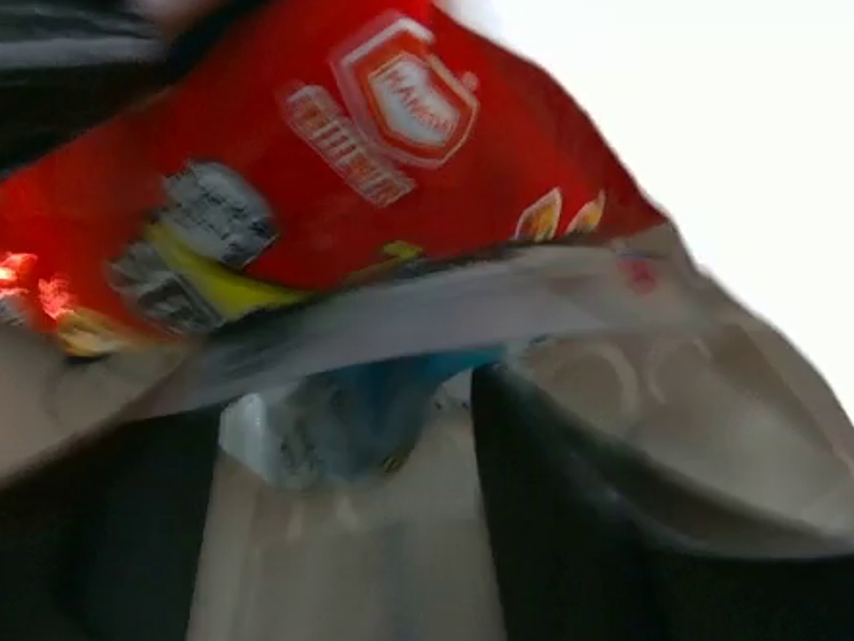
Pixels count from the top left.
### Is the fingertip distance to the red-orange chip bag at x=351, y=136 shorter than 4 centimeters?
no

